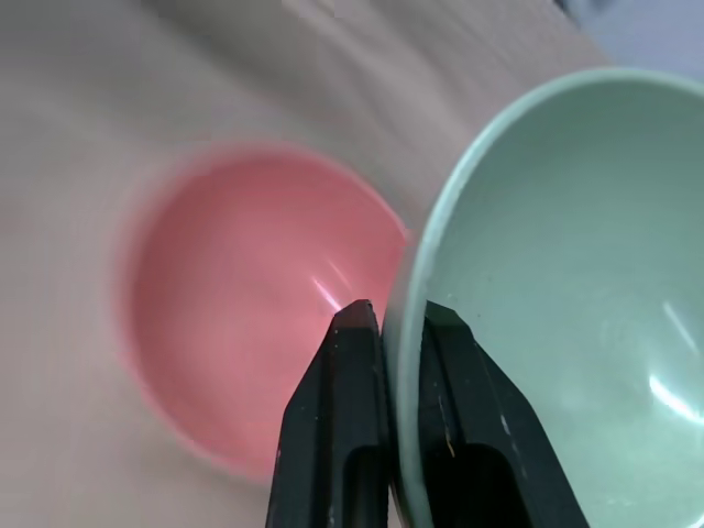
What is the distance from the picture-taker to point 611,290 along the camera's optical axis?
12.8 centimetres

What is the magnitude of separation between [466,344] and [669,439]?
10.9 cm

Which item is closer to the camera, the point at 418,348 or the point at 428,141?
the point at 418,348

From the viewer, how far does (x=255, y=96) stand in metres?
0.262

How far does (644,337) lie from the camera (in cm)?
13.2

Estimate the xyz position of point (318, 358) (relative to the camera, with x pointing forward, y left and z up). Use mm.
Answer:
(71, 5, -16)

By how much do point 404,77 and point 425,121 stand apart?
42mm

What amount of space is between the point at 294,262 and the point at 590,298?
138 mm

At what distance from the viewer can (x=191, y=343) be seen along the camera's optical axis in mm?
181

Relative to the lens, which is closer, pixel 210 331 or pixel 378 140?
pixel 210 331

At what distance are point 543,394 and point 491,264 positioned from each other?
0.045 meters

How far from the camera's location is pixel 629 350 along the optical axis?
5.17 inches

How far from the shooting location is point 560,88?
0.074 meters

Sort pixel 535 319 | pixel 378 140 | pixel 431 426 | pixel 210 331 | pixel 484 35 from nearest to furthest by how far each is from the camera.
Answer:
pixel 431 426 → pixel 535 319 → pixel 210 331 → pixel 378 140 → pixel 484 35

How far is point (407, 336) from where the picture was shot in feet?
0.221

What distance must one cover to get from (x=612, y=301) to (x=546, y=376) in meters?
0.031

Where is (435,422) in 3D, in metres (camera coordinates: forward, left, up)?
(0.063, -0.013, -0.023)

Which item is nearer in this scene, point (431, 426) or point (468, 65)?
point (431, 426)

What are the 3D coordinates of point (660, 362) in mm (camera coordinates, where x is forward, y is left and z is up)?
(132, -97, -30)

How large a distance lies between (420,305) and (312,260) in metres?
0.162

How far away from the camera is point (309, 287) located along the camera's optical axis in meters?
0.224

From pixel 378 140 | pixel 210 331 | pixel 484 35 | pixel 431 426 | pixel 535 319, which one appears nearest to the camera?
pixel 431 426

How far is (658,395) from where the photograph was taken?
13.3cm
